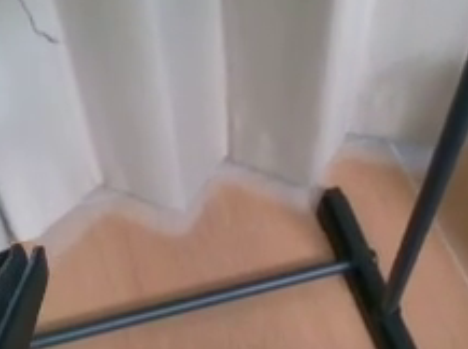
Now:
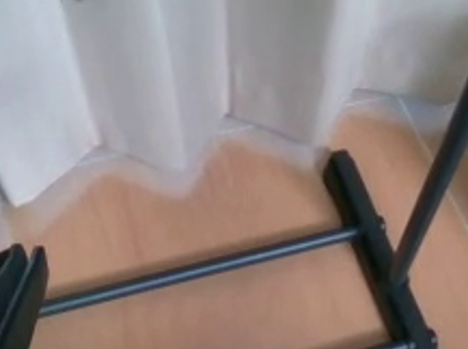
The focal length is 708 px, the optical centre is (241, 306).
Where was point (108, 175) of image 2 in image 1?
[110, 214]
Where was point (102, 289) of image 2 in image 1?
[104, 321]
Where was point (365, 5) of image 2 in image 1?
[354, 51]
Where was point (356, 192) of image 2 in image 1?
[349, 227]
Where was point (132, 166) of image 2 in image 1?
[134, 205]
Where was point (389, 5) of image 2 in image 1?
[377, 52]
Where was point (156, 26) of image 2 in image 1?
[157, 70]
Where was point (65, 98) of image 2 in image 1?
[71, 138]
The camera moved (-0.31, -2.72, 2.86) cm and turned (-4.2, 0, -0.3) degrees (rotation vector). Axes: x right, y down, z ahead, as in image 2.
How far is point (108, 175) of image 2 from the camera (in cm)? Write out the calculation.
In image 1: (110, 214)
Lens distortion: small
With the camera's turn undone = (110, 214) rotated by (4.2, 0, 0.3) degrees = (109, 160)
Disparity in y = 160 - 175 = -15 px
Pixels from centre = 160 - 306 = -146 px
Depth = (focal length · move down - pixels from centre · move ahead) / disparity = (708 · (-2.72) - (-146) · 2.86) / (-15) = (-1925.76 - (-417.56)) / (-15) = -1508.2 / (-15) = 100.5 cm
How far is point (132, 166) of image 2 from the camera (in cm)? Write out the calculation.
In image 1: (134, 205)
Lens distortion: small
With the camera's turn undone = (134, 205) rotated by (4.2, 0, 0.3) degrees = (133, 151)
Disparity in y = 151 - 166 = -15 px
Pixels from centre = 151 - 306 = -155 px
Depth = (focal length · move down - pixels from centre · move ahead) / disparity = (708 · (-2.72) - (-155) · 2.86) / (-15) = (-1925.76 - (-443.3)) / (-15) = -1482.46 / (-15) = 98.8 cm
